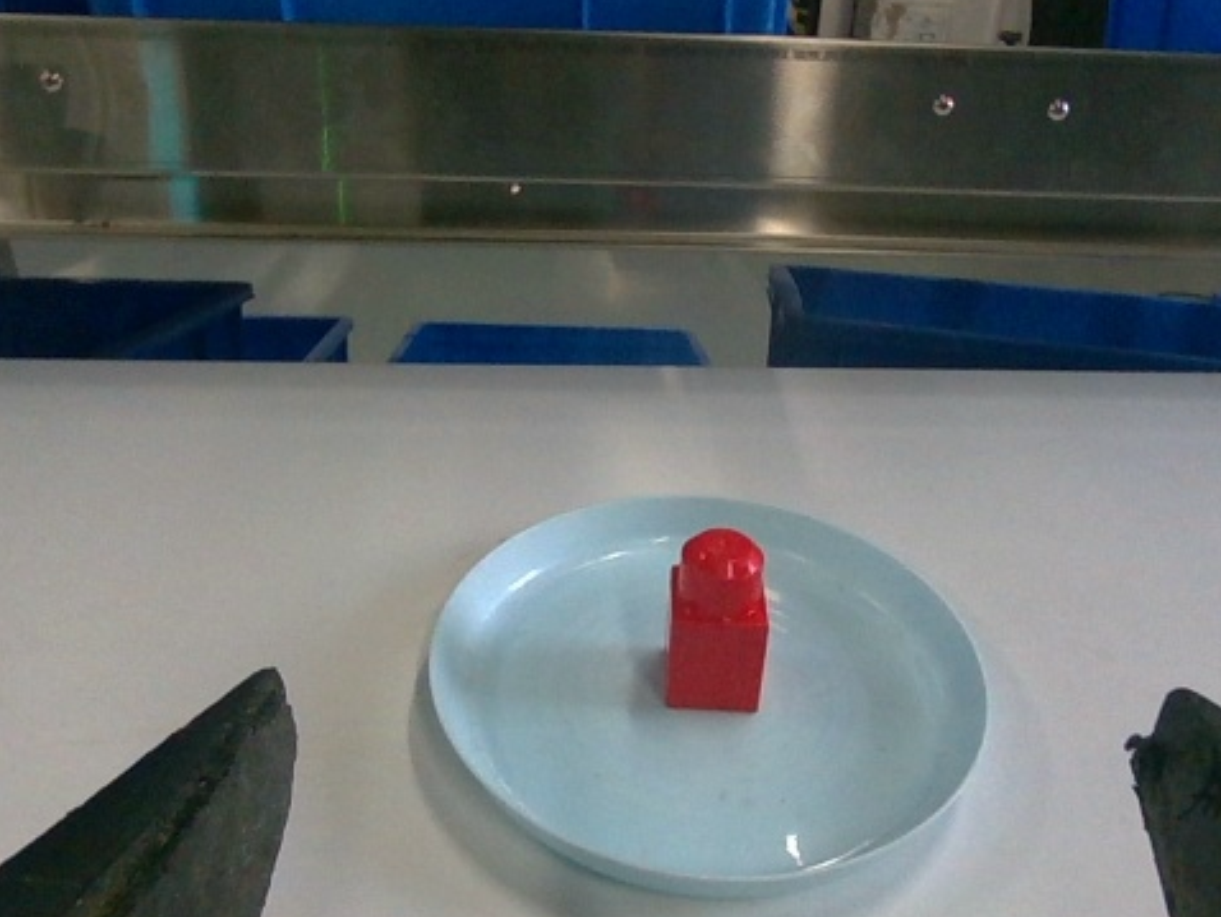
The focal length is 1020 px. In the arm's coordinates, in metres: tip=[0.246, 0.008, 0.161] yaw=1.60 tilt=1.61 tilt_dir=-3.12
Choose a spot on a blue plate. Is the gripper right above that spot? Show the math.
Blue plate: pixel (560, 716)
Going straight down, the gripper lands: below the picture
Gap right in the picture ~ -0.029 m
Gap up in the picture ~ 0.180 m
Picture right, in the arm's axes = (cos(yaw), sin(yaw)) = (cos(1.60), sin(1.60)) = (-0.029, 1.000)
Picture up, in the arm's axes = (-sin(yaw), cos(yaw)) = (-1.000, -0.029)
Move = gap right * picture right + gap up * picture up = -0.029 * (-0.029, 1.000) + 0.180 * (-1.000, -0.029) = (-0.179, -0.034) m
Goal = tip + move = (0.246, 0.008) + (-0.179, -0.034) = (0.067, -0.026) m
Length of the move = sqrt((-0.179)**2 + (-0.034)**2) = 0.182 m
Lined up (within 0.02 m)? 0.182 >= 0.02, so no
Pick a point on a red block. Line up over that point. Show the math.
Red block: pixel (716, 624)
Going straight down, the gripper lands: below the picture
Gap right in the picture ~ 0.020 m
Gap up in the picture ~ 0.181 m
Picture right, in the arm's axes = (cos(yaw), sin(yaw)) = (cos(1.60), sin(1.60)) = (-0.029, 1.000)
Picture up, in the arm's axes = (-sin(yaw), cos(yaw)) = (-1.000, -0.029)
Move = gap right * picture right + gap up * picture up = 0.020 * (-0.029, 1.000) + 0.181 * (-1.000, -0.029) = (-0.182, 0.015) m
Goal = tip + move = (0.246, 0.008) + (-0.182, 0.015) = (0.064, 0.023) m
Length of the move = sqrt((-0.182)**2 + 0.015**2) = 0.183 m
Lined up to begin with (within 0.02 m)? 0.183 >= 0.02, so no
